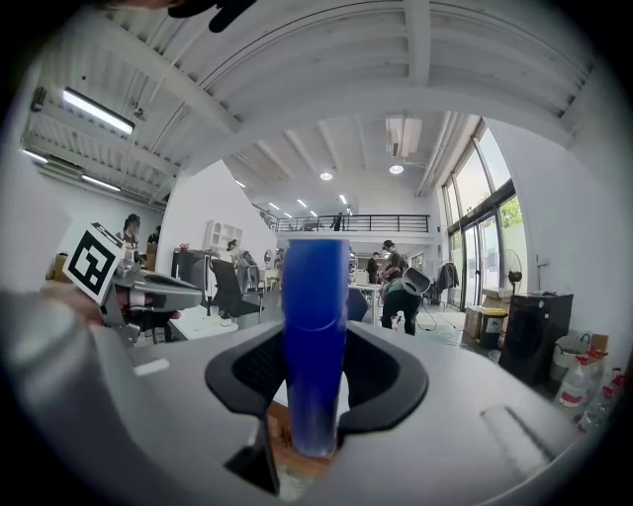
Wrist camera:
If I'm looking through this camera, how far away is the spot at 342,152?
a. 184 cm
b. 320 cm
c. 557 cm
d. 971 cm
c
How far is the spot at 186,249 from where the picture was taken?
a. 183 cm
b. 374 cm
a
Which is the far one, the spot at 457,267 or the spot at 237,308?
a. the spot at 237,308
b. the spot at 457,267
b
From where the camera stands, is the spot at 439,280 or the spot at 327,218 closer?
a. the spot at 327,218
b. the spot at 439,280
b
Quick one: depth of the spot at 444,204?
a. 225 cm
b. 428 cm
b
